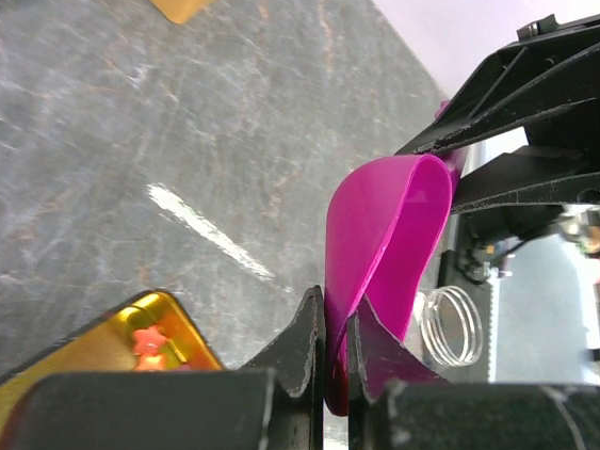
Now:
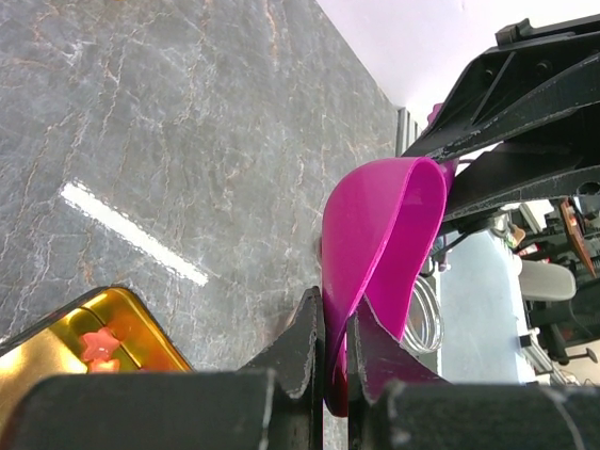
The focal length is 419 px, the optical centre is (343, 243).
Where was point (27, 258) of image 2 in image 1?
[92, 262]
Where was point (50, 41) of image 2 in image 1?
[120, 68]
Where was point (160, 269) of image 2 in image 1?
[207, 272]
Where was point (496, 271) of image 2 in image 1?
[564, 278]
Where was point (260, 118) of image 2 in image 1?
[311, 127]
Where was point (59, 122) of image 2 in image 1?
[124, 140]
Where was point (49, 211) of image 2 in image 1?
[112, 220]
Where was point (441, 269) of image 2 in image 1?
[501, 275]
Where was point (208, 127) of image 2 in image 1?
[259, 138]
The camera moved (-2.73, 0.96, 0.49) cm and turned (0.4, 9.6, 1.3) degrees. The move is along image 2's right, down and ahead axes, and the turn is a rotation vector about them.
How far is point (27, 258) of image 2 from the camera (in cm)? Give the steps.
Match in image 1: (92, 262)
Lens distortion: small
Without the rotation = (92, 262) rotated by (-0.4, -9.6, -1.3) degrees = (-15, 275)
Disparity in x = -15 - 27 = -42 px
Pixels from centre = -15 - 343 = -358 px
Depth = (focal length · move right - pixels from centre · move ahead) / disparity = (419 · (-2.73) - (-358) · 0.49) / (-42) = (-1143.87 - (-175.42)) / (-42) = -968.45 / (-42) = 23.1 cm
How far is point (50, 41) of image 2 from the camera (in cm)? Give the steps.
Match in image 1: (120, 68)
Lens distortion: small
Without the rotation = (120, 68) rotated by (-0.4, -9.6, -1.3) degrees = (16, 58)
Disparity in x = 16 - 50 = -34 px
Pixels from centre = 16 - 343 = -327 px
Depth = (focal length · move right - pixels from centre · move ahead) / disparity = (419 · (-2.73) - (-327) · 0.49) / (-34) = (-1143.87 - (-160.23)) / (-34) = -983.64 / (-34) = 28.9 cm
